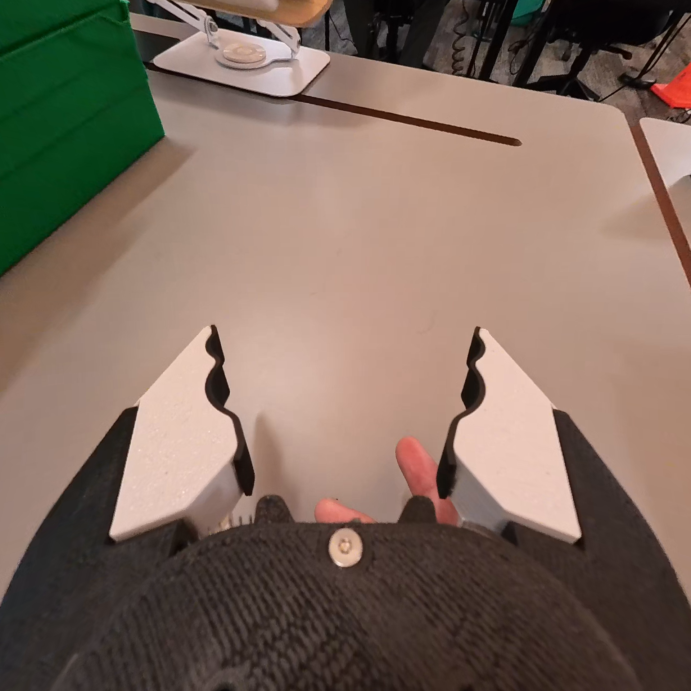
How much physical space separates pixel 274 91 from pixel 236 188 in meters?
0.205

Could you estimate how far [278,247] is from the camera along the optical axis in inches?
10.45

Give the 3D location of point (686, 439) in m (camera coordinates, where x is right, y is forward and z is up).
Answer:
(0.237, 0.201, -0.066)

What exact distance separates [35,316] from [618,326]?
1.520ft

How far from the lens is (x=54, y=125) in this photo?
0.231 meters

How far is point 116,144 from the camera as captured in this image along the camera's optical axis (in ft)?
0.935

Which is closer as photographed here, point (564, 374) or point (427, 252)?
point (564, 374)

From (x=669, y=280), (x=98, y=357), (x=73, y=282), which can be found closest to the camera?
(x=98, y=357)

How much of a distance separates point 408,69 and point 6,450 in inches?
25.75

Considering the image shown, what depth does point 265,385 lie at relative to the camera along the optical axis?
0.203 meters

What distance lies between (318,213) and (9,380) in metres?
0.269

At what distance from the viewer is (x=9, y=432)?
0.178 metres

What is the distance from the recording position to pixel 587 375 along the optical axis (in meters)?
0.221

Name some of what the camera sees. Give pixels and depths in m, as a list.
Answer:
- green bin (67, 131): 0.241 m
- white stand (243, 63): 0.420 m
- bare table (336, 231): 0.280 m

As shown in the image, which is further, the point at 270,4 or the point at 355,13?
the point at 355,13

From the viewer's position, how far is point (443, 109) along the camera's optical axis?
0.408 metres

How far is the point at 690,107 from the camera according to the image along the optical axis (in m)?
2.020

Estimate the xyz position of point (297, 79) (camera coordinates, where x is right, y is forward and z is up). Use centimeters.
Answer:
(-6.9, 41.7, 38.3)
